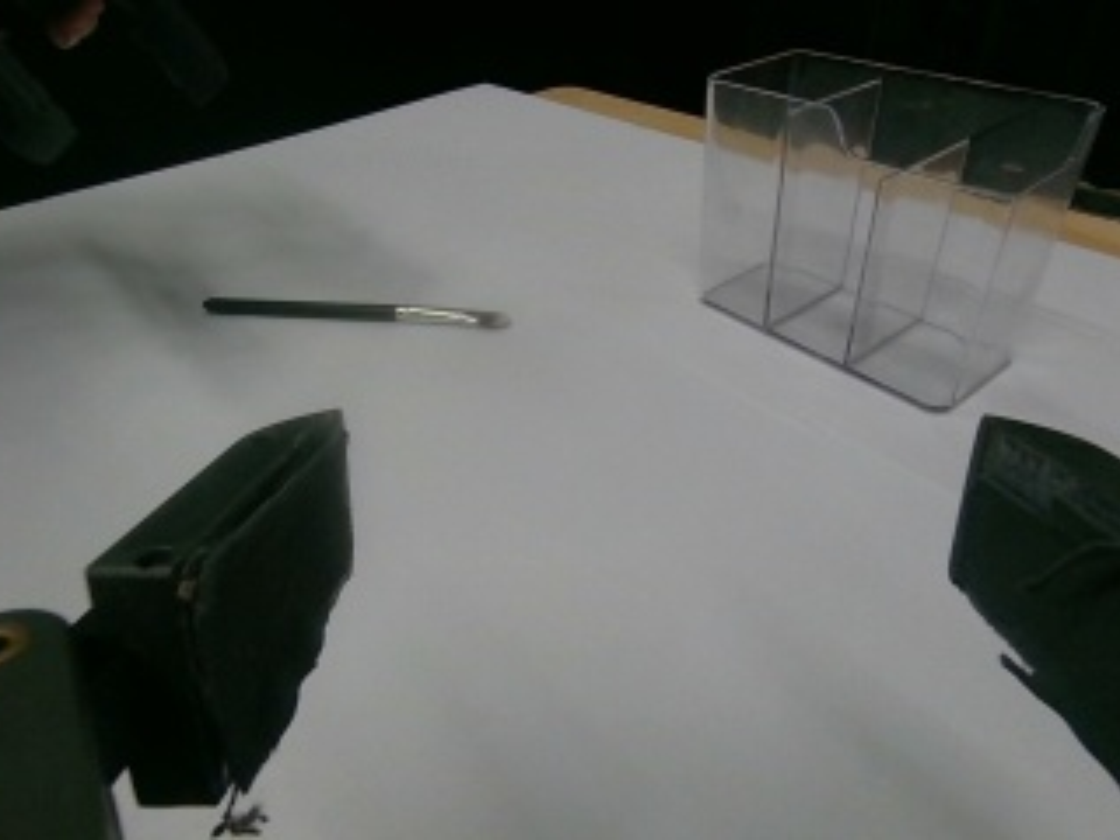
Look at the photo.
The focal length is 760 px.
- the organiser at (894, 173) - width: 0.132 m.
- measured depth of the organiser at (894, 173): 0.256 m.
